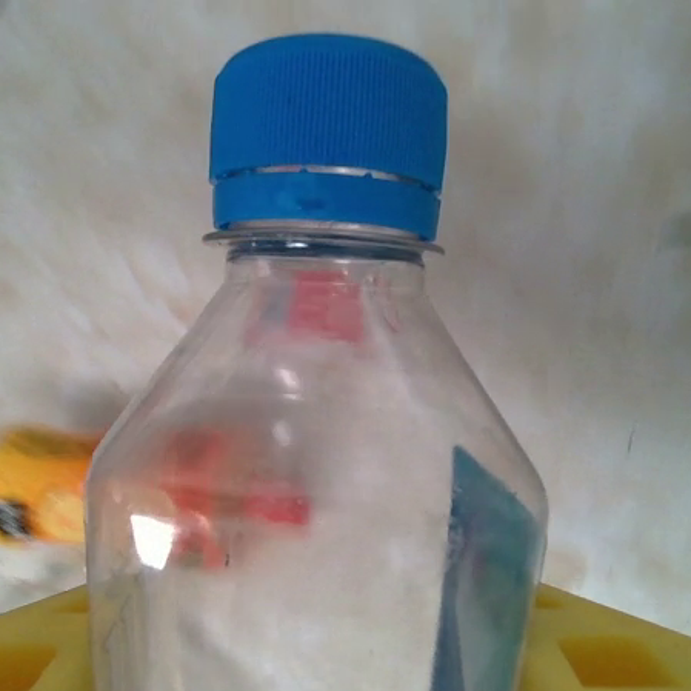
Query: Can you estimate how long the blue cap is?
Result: about 1.2 inches
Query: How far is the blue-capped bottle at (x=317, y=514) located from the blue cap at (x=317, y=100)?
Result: about 1.8 inches
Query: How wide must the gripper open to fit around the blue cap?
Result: about 0.8 inches
